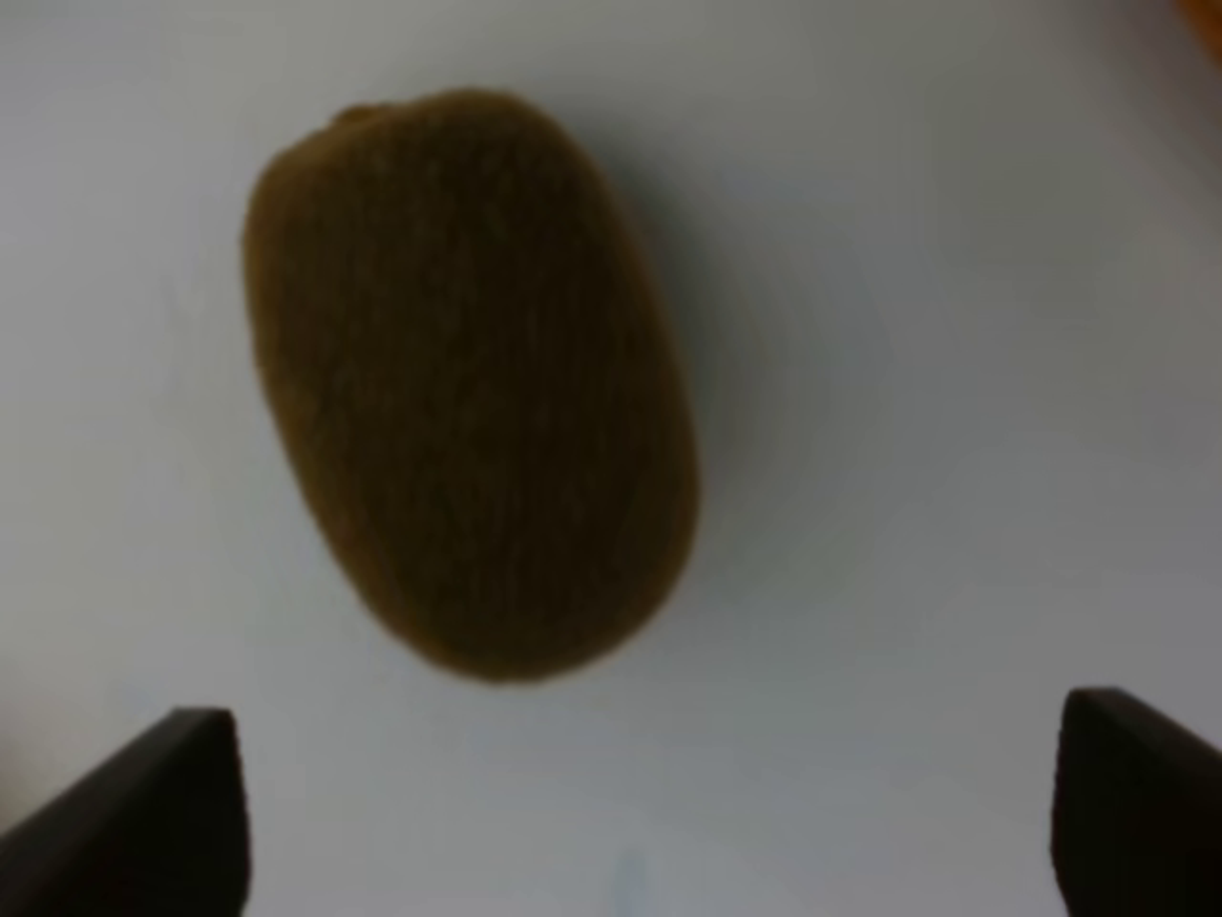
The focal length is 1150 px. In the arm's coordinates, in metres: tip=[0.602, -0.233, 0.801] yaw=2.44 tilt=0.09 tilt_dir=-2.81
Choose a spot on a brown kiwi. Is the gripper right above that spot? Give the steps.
Brown kiwi: pixel (472, 383)
Where the gripper would land: (631, 630)
Offset right in the picture: about -0.019 m
Offset up in the picture: about 0.034 m
Picture right, in the arm's axes = (cos(yaw), sin(yaw)) = (cos(2.44), sin(2.44)) = (-0.764, 0.645)
Picture up, in the arm's axes = (-sin(yaw), cos(yaw)) = (-0.645, -0.764)
Move = offset right * picture right + offset up * picture up = -0.019 * (-0.764, 0.645) + 0.034 * (-0.645, -0.764) = (-0.007, -0.038) m
New position = tip + move = (0.602, -0.233) + (-0.007, -0.038) = (0.595, -0.271) m
Distance to move = sqrt((-0.007)^2 + (-0.038)^2) = 0.039 m
Lined up (within 0.02 m)? 0.039 >= 0.02, so no
